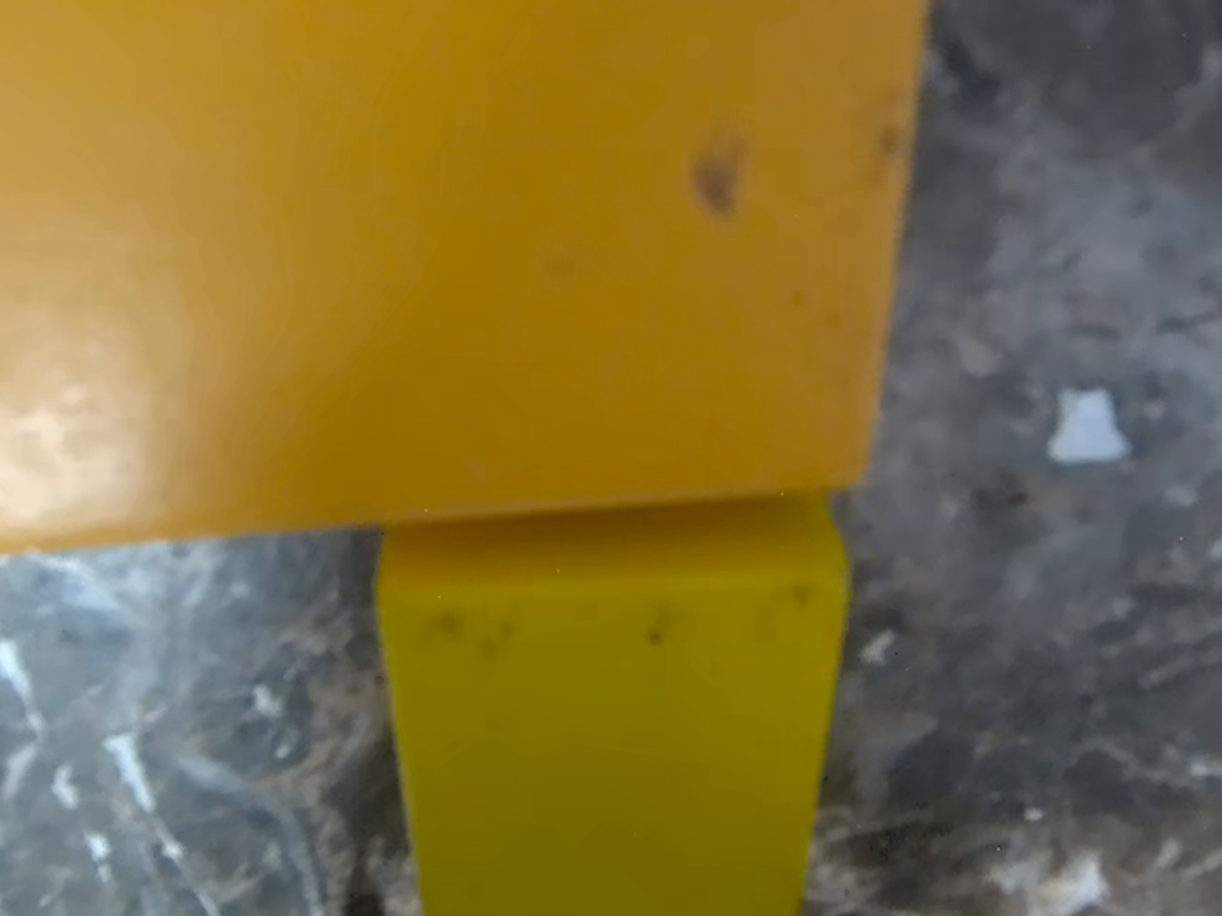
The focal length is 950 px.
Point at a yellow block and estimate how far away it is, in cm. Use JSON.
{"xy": [606, 655], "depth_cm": 6.2}
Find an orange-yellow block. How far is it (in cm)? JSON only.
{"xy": [232, 222], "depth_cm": 4.6}
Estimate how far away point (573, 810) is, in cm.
6.8
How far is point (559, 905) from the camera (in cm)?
7.3
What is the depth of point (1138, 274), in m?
0.068
